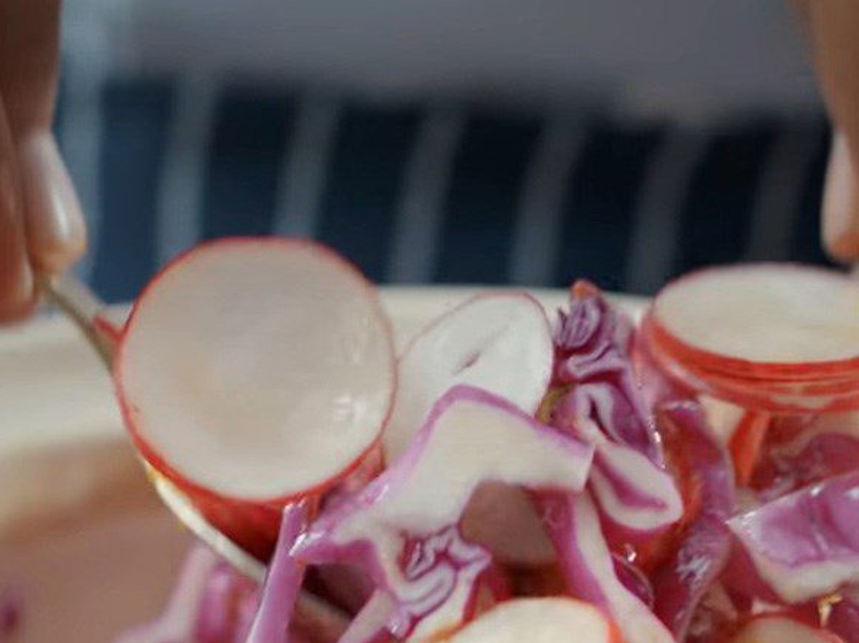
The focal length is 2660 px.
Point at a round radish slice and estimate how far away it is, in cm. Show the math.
Position in the image: (255, 371)
Edge pixels: (118, 394), (390, 342)
Apparent span = sqrt((390 - 118)^2 + (394 - 342)^2) = 277 px
Actual span ≈ 3.4 cm
Distance from the camera = focal length * actual span / apparent span = 2660 * 3.4 / 277 = 32.6 cm
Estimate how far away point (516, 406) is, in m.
0.295
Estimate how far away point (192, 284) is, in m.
0.322
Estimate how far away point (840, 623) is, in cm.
31.1
